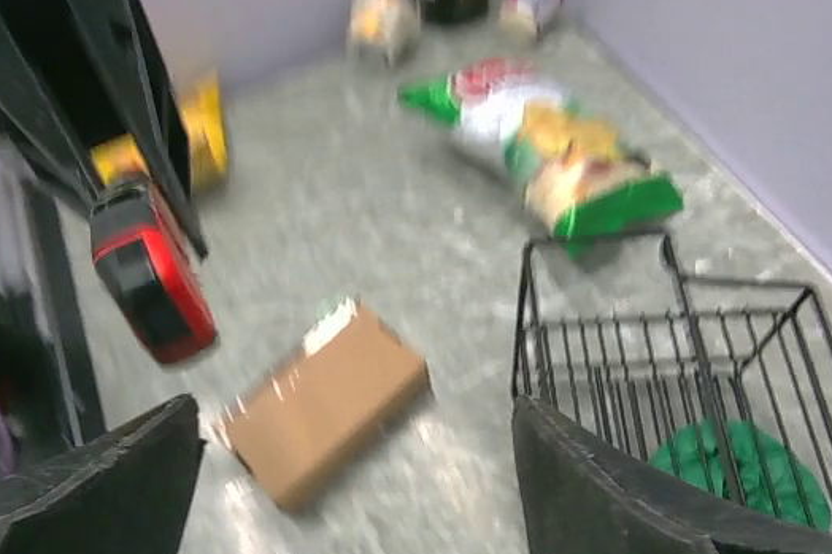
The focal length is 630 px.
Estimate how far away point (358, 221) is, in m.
0.71
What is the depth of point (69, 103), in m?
0.22
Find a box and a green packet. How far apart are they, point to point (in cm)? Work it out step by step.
Box: pixel (353, 377), depth ≈ 56.5 cm
Green packet: pixel (585, 184), depth ≈ 57.4 cm
Gap in the image plane ≈ 27.7 cm
Depth gap = 57.4 - 56.5 = 0.9 cm
Distance = √(gap in the image plane² + depth gap²) = √(27.7² + 0.9²) = 27.7 cm
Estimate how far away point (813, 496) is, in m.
0.40
